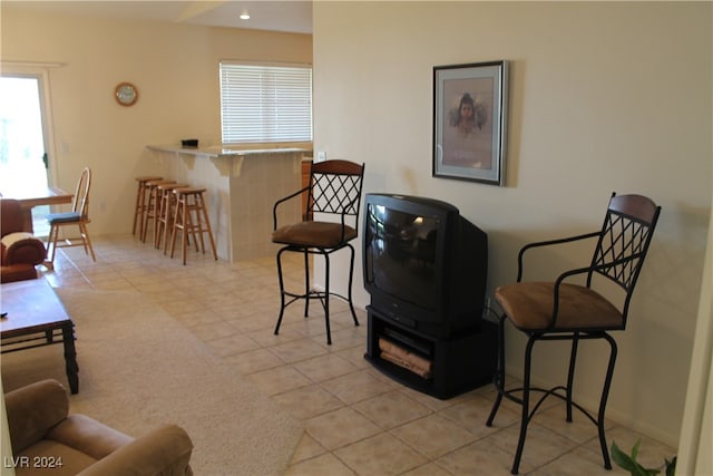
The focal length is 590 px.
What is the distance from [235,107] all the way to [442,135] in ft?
16.8

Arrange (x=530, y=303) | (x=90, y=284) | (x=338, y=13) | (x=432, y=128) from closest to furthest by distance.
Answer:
1. (x=530, y=303)
2. (x=432, y=128)
3. (x=338, y=13)
4. (x=90, y=284)

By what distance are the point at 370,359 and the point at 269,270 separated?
230 cm

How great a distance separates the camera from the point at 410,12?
357 cm

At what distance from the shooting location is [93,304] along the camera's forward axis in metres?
4.43

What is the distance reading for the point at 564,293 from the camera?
2449 mm

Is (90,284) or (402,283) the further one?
(90,284)

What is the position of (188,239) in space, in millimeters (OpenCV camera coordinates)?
(-1850, 12, 6473)

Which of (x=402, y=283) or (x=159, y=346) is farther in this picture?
(x=159, y=346)

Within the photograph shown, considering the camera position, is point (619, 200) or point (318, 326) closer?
point (619, 200)

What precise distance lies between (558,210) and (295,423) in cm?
163

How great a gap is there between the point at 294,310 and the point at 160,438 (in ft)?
9.14

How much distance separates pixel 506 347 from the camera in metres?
3.29

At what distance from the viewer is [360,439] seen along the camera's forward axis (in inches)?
103

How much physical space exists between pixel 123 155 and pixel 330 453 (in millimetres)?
5709

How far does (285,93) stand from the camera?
834cm

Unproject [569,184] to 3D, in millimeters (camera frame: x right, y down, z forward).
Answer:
(1020, -256, 2805)

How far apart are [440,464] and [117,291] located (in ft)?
11.0

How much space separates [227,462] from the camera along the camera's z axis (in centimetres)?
244

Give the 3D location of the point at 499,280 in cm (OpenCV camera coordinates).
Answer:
(79, 23, 322)

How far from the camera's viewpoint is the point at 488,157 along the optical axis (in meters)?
3.15

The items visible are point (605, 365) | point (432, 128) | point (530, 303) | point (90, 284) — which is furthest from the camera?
point (90, 284)

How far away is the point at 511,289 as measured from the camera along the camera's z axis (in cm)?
251
